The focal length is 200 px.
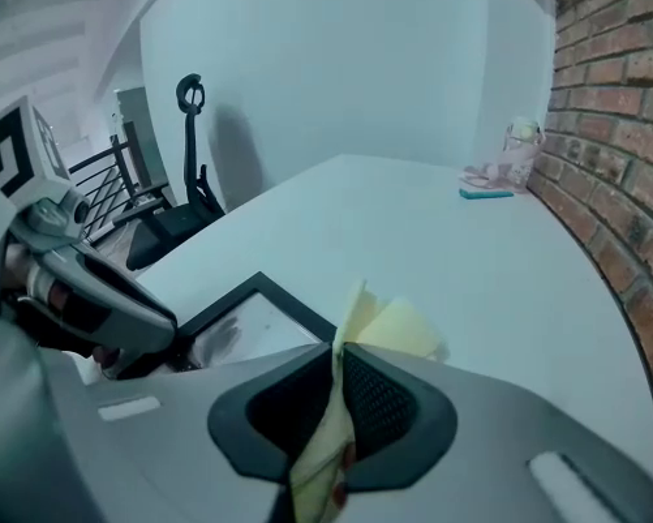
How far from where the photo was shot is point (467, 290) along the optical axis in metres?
0.159

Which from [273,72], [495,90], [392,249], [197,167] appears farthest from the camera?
[197,167]

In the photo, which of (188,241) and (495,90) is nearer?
(188,241)

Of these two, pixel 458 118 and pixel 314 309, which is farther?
pixel 458 118

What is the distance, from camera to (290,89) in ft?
2.264

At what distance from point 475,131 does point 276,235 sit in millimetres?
625

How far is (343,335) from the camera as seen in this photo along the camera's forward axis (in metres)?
0.120

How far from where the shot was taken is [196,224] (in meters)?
0.893

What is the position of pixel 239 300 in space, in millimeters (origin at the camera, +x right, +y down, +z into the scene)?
(-73, 33, 158)

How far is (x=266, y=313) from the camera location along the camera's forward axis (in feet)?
0.491

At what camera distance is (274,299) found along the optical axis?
6.18 inches

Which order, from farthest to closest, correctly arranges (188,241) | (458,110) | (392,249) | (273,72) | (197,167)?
(197,167)
(273,72)
(458,110)
(188,241)
(392,249)

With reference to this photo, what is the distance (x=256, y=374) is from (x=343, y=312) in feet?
0.308

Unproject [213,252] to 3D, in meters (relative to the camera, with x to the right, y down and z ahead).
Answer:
(-0.141, -0.010, 0.229)

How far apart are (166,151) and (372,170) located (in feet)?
6.632

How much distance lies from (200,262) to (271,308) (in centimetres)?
12.8

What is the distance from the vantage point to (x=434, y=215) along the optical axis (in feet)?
0.871

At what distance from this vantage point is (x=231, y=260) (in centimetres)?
21.5

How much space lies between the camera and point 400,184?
36.9cm

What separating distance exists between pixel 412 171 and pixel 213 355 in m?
0.530

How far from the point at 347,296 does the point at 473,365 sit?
112 millimetres

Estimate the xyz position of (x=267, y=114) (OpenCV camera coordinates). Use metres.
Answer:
(-0.305, -0.727, 0.814)
